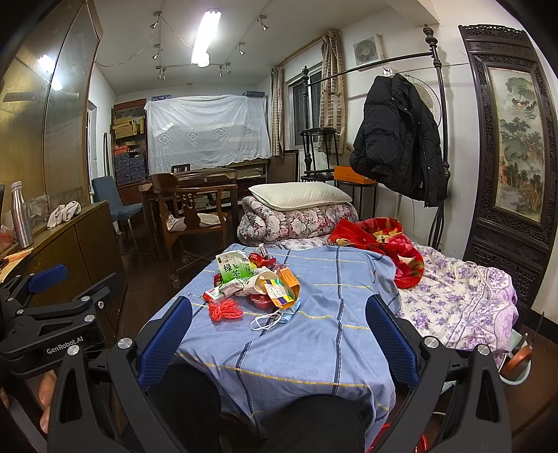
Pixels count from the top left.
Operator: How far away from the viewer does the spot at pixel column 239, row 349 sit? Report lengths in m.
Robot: 0.35 meters
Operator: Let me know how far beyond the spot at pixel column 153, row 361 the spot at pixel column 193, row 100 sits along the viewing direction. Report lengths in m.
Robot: 2.57 meters
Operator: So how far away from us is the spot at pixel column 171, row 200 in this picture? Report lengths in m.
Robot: 1.71 meters
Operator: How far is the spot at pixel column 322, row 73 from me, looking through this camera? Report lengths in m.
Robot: 1.96 meters
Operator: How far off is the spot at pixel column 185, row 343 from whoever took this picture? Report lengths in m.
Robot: 0.35 meters
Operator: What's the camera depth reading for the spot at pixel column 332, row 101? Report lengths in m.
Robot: 1.85 meters
